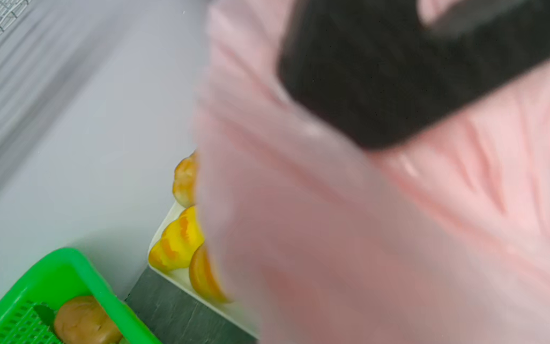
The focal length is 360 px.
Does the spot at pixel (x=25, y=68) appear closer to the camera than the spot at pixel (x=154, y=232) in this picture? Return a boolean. true
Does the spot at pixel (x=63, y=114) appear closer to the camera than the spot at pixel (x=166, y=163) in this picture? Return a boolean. true
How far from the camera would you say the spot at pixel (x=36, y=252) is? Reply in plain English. The spot at pixel (x=36, y=252) sits about 48.4 cm away.
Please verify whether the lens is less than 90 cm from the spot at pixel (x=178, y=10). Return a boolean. true
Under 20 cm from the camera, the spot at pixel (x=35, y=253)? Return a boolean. false
